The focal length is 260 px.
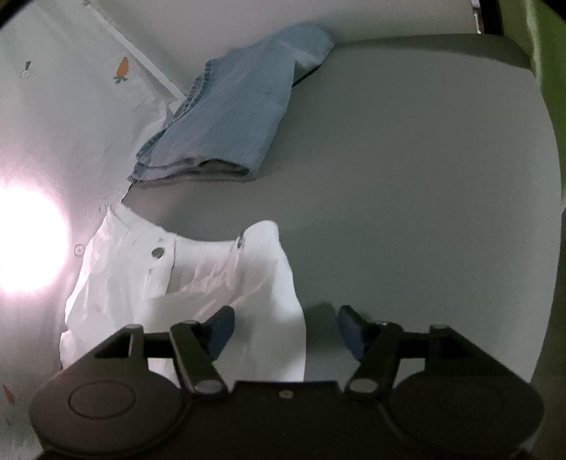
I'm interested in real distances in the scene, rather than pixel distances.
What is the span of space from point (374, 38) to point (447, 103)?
222 mm

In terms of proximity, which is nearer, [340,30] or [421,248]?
[421,248]

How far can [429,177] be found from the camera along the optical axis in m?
0.173

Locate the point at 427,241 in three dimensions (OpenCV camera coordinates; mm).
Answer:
(91, -5, 157)

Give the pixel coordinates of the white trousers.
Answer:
(198, 280)

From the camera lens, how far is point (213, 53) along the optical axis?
0.438 metres

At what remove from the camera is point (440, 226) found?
15.5cm

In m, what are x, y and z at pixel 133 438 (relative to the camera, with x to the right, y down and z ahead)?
(-0.030, 0.036, 0.034)

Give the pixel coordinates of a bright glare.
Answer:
(25, 241)

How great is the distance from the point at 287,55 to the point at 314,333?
0.370 metres

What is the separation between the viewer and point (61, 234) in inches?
18.20

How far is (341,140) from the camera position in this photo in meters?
0.235

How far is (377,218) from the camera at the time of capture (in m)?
0.183

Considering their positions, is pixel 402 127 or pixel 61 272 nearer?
pixel 402 127

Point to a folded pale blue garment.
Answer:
(234, 120)

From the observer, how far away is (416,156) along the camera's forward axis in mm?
186

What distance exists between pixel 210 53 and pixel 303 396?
2.042ft

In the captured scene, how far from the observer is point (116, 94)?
46.3 cm

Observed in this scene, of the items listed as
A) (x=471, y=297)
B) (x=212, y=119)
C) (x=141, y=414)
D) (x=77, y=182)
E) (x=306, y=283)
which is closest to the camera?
(x=141, y=414)

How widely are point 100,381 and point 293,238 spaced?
179 millimetres
